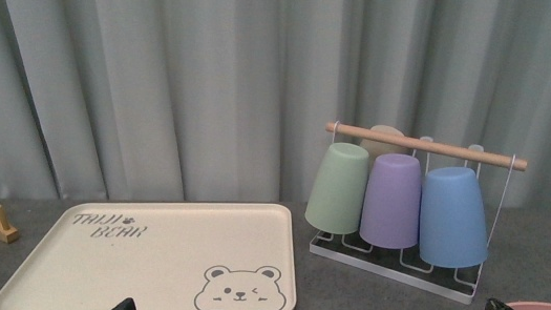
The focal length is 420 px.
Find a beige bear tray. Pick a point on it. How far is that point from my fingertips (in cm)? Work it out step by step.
Where the fingertips would meet: pixel (300, 309), depth ≈ 10.0 cm
Beige bear tray: pixel (193, 262), depth ≈ 60.6 cm
Ahead = object depth - fingertip depth = 60.6 - 10.0 = 50.6 cm
Right of the fingertips ≈ -11.4 cm
Down from the fingertips ≈ 4.5 cm
Total distance = √(ahead² + right² + down²) = √(50.6² + (-11.4)² + 4.5²) = 52.1 cm
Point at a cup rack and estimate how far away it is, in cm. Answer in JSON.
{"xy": [403, 265], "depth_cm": 58.3}
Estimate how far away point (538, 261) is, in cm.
60.9
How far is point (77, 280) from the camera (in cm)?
57.4
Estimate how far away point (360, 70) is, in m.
0.678
